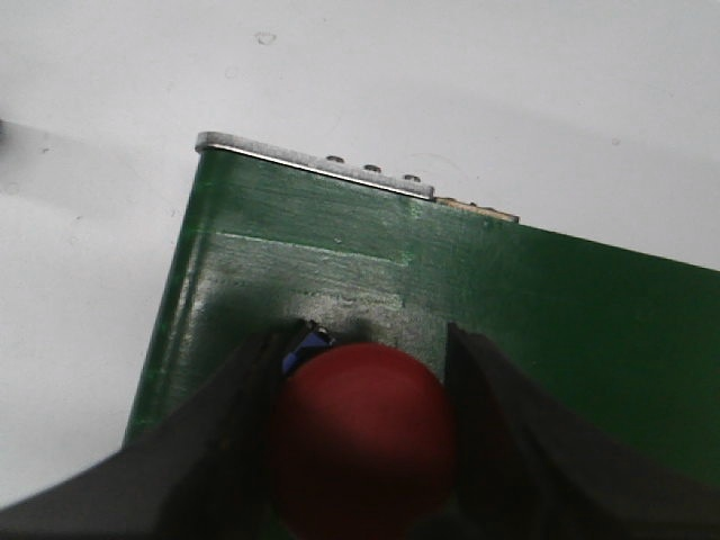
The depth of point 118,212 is 241 millimetres.
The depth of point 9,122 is 238 millimetres.
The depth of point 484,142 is 275 millimetres.
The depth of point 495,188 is 273 millimetres.
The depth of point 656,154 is 290 millimetres.
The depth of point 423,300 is 187 millimetres.
